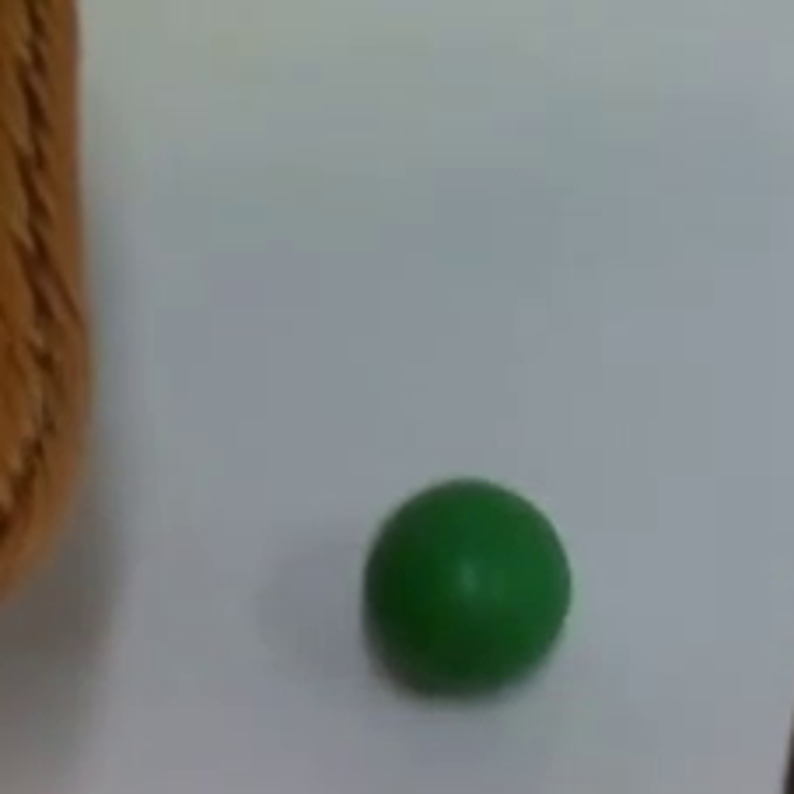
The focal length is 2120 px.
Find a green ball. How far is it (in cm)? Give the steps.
Location: (470, 585)
Edges: (466, 480), (466, 694)
Apparent size = 694 - 480 = 214 px
Real size ≈ 4.3 cm
Distance = focal length × real size / apparent size = 2120 × 4.3 / 214 = 42.6 cm
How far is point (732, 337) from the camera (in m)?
0.50
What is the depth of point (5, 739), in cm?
47.4
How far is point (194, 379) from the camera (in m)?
0.53
